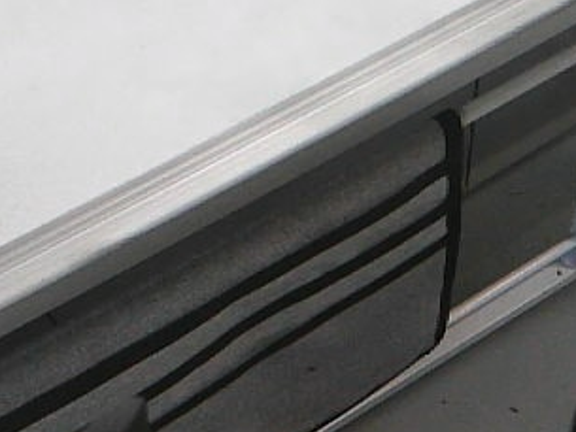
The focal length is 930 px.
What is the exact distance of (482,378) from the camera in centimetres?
114.5

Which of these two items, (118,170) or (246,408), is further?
(246,408)

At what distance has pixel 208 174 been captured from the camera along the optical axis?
13.29 inches

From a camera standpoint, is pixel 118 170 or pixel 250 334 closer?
pixel 118 170

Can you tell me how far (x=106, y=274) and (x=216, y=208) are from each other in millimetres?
46

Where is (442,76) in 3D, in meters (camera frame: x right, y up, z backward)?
(0.060, 0.055, -0.359)

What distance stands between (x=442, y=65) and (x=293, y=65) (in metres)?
0.06

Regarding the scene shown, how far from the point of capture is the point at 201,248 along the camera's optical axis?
0.43 m

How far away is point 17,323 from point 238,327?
17.1 centimetres

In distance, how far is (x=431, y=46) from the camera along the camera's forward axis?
0.35m

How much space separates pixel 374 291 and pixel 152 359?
0.478ft

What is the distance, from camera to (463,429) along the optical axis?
3.651 ft

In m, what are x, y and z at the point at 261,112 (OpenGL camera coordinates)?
(-0.010, 0.038, -0.340)

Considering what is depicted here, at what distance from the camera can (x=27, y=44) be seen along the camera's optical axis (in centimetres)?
29.9

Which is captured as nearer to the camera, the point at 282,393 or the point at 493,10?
the point at 493,10

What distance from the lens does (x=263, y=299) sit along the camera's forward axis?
0.49 metres

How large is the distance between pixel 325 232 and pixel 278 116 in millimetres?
140

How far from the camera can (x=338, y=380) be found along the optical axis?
631 millimetres

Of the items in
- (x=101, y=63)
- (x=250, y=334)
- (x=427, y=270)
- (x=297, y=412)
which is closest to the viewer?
(x=101, y=63)

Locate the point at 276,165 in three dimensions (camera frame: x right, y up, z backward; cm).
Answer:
(-0.4, 1.9, -34.6)

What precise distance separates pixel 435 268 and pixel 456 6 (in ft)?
0.82

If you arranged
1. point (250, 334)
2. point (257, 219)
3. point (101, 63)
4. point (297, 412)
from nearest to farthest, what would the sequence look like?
point (101, 63) → point (257, 219) → point (250, 334) → point (297, 412)

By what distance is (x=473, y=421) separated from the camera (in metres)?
1.12
